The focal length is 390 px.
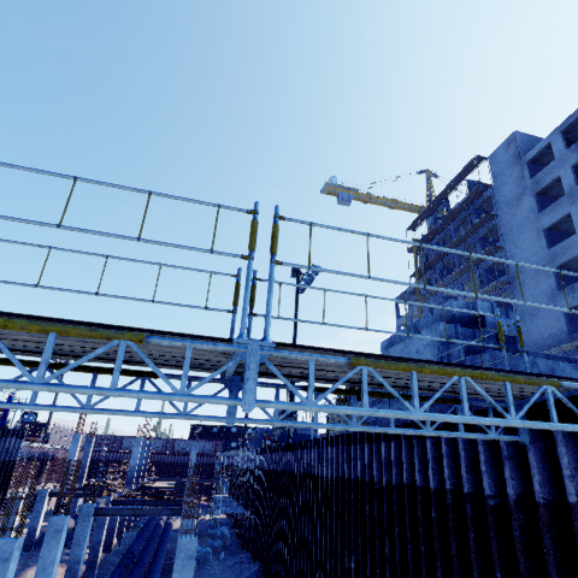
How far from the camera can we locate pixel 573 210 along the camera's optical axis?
104ft

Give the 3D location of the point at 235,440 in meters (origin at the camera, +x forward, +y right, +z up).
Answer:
(66.58, -9.08, -26.21)

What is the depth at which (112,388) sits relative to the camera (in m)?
2.87

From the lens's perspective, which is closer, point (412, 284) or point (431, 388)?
point (412, 284)

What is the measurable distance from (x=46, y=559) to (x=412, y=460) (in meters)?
15.4

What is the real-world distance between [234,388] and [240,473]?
1310 inches

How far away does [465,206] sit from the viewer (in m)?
45.7

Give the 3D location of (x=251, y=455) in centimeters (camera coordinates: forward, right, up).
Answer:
(2877, -277, -1253)

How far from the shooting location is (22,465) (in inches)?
1487

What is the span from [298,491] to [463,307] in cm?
1067

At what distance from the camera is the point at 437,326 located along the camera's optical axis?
29.0ft

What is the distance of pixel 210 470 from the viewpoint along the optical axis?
61708 millimetres

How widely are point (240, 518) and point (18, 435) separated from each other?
746 inches

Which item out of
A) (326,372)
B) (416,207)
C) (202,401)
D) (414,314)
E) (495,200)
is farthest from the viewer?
(416,207)

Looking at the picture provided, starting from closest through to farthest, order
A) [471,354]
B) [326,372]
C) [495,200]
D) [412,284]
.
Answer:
1. [412,284]
2. [326,372]
3. [471,354]
4. [495,200]

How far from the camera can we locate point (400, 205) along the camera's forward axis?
76.6 meters

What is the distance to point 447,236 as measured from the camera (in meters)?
51.6

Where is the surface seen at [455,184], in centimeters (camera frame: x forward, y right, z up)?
(4822, 2129, 1316)

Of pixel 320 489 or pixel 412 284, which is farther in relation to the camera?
pixel 320 489

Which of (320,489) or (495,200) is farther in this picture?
(495,200)

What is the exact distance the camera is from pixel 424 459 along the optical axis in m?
7.54

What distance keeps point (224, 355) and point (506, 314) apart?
8803mm

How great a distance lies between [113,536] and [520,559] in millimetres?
31056
